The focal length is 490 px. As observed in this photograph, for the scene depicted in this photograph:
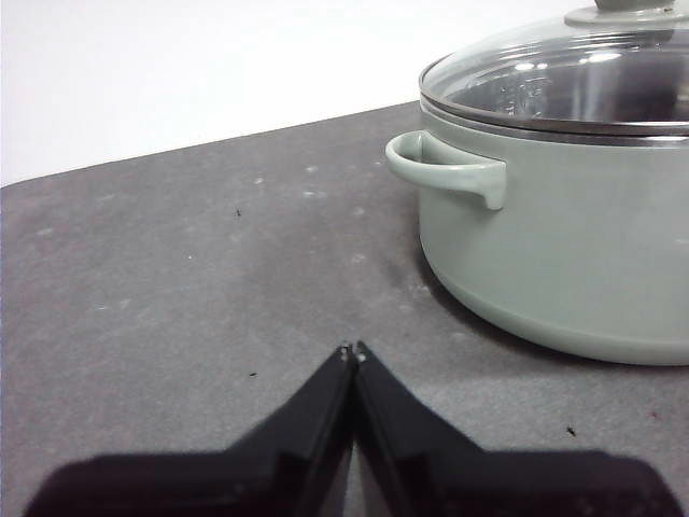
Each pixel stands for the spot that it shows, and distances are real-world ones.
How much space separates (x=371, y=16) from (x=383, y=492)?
0.75 m

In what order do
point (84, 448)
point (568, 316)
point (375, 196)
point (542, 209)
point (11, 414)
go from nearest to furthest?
point (542, 209) < point (568, 316) < point (84, 448) < point (11, 414) < point (375, 196)

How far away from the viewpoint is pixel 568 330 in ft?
0.82

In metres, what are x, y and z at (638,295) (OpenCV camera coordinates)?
(0.130, 0.017, 0.223)

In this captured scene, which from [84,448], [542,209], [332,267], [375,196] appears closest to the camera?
[542,209]

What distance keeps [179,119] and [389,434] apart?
744 mm

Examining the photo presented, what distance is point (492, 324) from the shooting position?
1.028 feet

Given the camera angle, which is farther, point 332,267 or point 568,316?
point 332,267

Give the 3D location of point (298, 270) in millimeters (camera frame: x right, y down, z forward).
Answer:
(-44, 9, 400)

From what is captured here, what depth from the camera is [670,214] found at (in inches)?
7.90

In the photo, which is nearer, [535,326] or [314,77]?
[535,326]

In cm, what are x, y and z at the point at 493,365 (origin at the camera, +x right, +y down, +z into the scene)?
(8.2, 6.2, 28.4)

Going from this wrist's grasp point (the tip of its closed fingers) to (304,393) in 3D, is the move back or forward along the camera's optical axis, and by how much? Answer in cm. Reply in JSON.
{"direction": "back", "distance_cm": 2.3}

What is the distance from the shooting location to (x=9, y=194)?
26.51 inches

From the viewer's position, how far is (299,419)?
0.09 metres

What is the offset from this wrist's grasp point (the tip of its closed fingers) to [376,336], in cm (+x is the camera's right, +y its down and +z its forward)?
(1.4, 2.1, 19.7)

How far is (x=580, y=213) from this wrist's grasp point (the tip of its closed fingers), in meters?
0.14

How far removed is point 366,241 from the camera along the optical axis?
1.397 ft

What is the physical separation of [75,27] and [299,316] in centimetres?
56.1

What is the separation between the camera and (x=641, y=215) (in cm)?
20.5

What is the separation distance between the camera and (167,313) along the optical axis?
372mm

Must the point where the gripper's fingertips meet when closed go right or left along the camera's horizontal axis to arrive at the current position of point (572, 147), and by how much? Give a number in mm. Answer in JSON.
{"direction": "right", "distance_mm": 91}

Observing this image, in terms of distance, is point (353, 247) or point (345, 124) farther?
point (345, 124)

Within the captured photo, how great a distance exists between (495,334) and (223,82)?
23.24 inches

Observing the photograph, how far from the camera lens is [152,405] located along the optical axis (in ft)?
0.96

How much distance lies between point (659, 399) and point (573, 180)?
0.419 feet

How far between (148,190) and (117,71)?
20.2 cm
